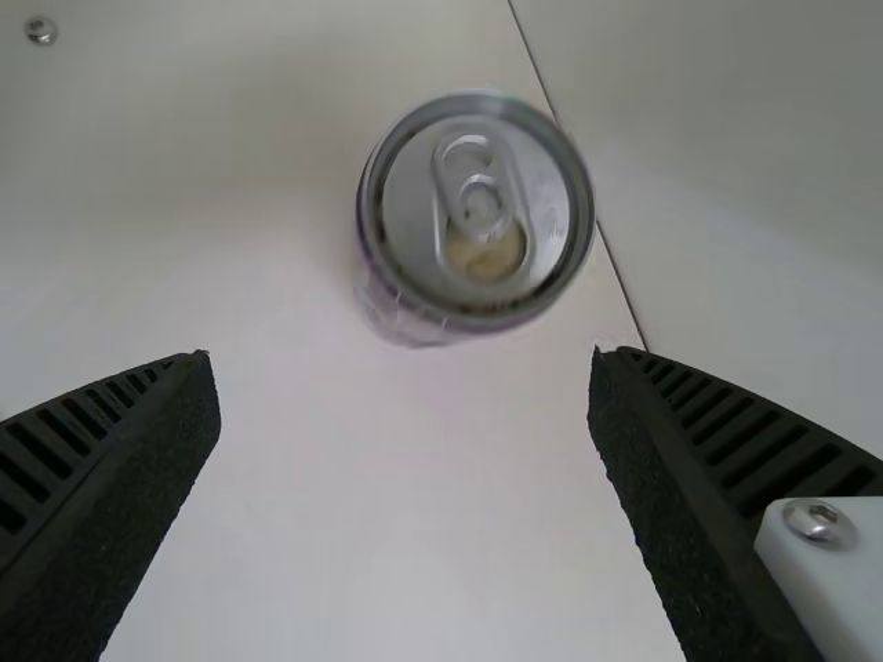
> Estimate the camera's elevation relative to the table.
256 mm.
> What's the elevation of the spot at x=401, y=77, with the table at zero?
0 mm.
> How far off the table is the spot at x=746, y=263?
25 mm.
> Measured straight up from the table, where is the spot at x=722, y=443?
183 mm.
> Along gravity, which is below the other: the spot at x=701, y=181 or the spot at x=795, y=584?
The spot at x=701, y=181.
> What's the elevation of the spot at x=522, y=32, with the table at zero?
0 mm.
